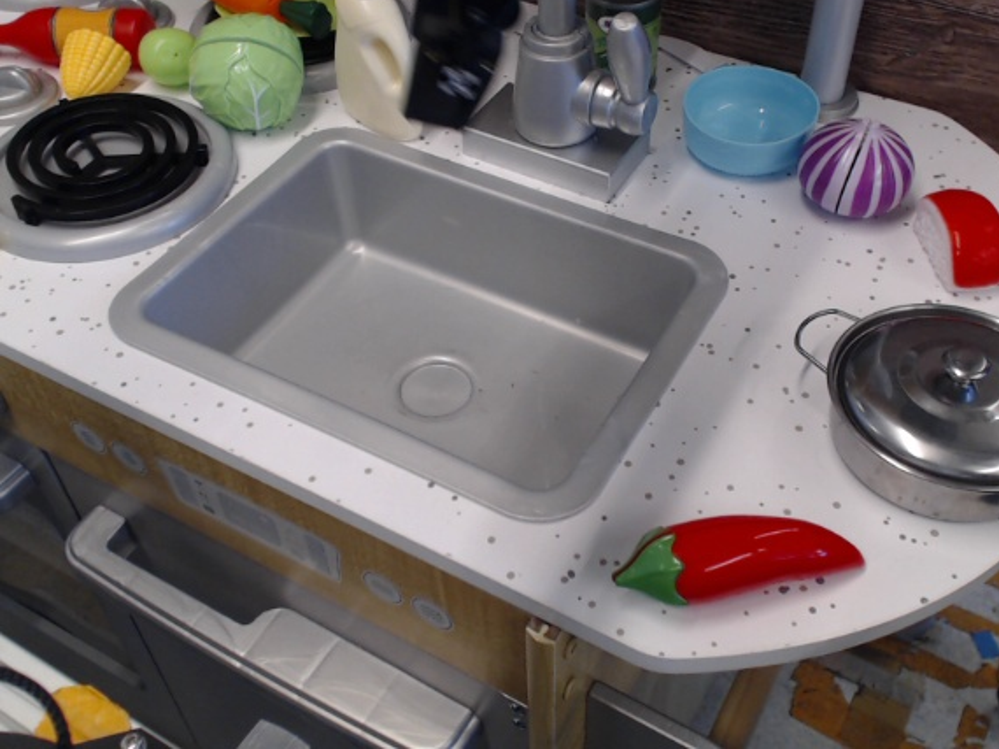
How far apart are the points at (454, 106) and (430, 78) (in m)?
0.026
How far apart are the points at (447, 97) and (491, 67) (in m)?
0.031
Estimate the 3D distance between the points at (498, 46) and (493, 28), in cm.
1.8
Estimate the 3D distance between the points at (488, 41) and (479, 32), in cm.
0.4
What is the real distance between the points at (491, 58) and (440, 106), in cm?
3.9
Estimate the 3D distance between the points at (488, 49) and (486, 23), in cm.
1.5
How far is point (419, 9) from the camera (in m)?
0.437
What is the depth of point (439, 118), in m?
0.406
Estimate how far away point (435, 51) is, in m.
0.366
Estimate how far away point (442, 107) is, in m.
0.401
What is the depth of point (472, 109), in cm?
39.3
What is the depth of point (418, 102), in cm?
39.0
